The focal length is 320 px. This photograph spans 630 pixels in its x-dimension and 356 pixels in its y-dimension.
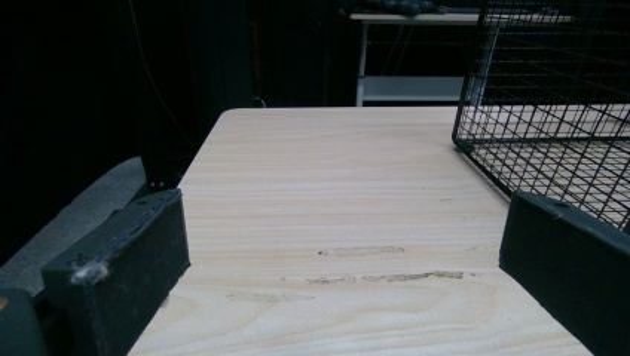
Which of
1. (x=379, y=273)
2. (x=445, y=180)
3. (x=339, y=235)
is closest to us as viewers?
(x=379, y=273)

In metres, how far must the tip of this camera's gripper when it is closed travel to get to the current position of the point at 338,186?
0.18

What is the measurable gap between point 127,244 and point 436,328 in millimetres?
157

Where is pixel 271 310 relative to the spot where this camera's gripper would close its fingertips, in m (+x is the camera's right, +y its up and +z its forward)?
(-0.034, -0.065, 0.062)

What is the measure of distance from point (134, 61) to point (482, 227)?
129.3 cm

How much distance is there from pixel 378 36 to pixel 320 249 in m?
2.14

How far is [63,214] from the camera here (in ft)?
4.09

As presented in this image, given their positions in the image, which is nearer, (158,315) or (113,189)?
(158,315)

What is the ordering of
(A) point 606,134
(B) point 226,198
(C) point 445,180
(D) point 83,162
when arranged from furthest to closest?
(D) point 83,162, (A) point 606,134, (C) point 445,180, (B) point 226,198

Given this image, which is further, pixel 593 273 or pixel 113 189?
pixel 113 189

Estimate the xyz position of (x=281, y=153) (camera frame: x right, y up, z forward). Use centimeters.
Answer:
(-3.6, 2.7, 34.8)

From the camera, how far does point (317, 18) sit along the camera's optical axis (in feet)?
6.19

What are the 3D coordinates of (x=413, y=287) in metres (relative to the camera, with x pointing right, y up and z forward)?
(0.058, -0.064, 0.190)

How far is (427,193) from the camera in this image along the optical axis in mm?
281

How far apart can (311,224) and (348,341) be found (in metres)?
0.10

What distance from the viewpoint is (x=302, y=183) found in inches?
11.63

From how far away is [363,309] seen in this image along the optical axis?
17.7 centimetres

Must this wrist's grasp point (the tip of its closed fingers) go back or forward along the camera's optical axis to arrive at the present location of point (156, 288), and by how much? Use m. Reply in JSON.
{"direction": "back", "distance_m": 0.041}

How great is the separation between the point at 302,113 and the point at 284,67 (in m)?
1.65

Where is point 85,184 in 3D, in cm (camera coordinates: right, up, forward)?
(-95.2, -2.7, 132.6)

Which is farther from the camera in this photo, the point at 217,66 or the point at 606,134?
the point at 217,66

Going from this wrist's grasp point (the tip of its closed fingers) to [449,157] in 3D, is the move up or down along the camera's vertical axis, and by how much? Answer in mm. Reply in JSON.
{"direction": "up", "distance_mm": 29}

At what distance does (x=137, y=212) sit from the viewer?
73mm

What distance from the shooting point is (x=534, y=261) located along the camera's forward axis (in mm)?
75

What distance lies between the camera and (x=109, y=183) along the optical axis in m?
1.44

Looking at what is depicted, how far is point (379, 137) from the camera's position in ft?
1.27
